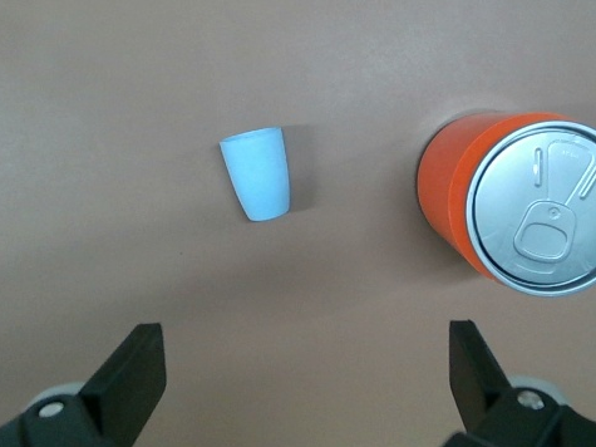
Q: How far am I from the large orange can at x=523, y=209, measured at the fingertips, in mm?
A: 339
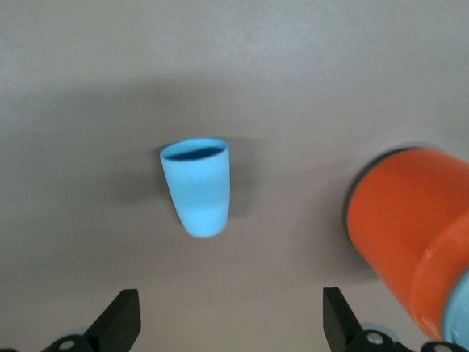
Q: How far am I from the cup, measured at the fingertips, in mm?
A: 188
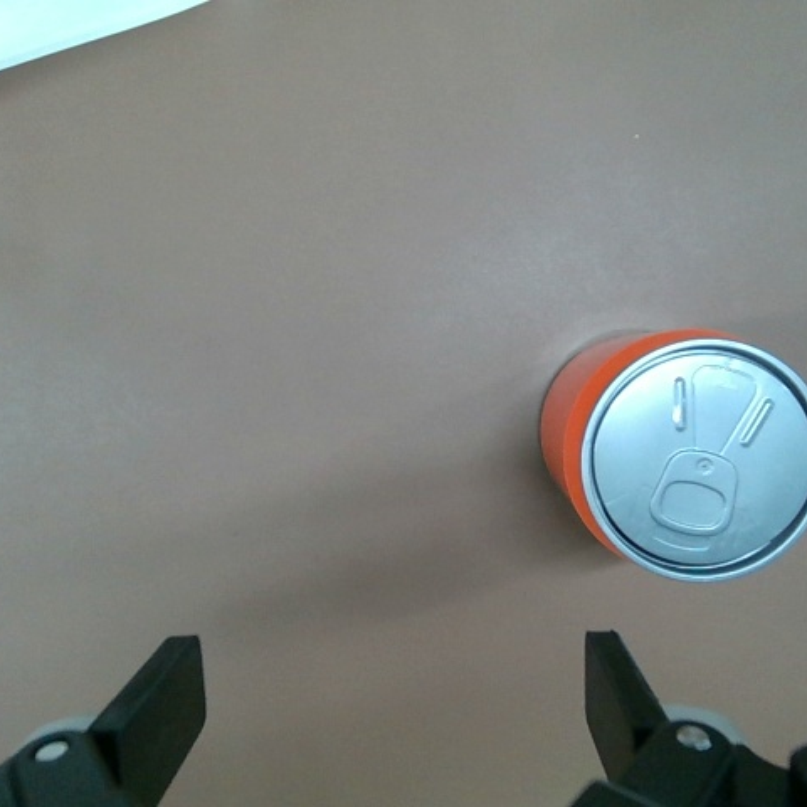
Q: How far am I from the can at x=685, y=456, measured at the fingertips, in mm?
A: 326
